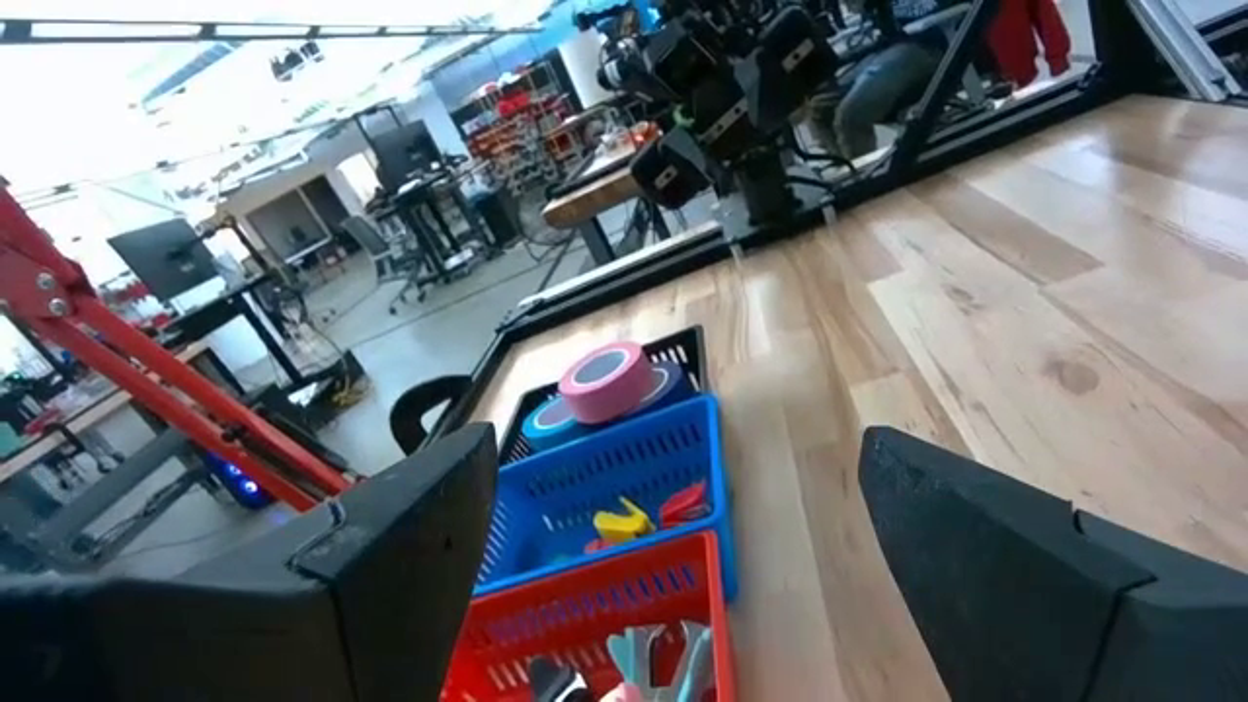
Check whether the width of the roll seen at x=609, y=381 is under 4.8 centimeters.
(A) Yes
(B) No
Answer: B
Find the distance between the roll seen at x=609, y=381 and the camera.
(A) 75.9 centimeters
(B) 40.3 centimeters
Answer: B
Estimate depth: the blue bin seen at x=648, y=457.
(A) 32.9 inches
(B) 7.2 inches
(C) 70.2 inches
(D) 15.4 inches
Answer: D
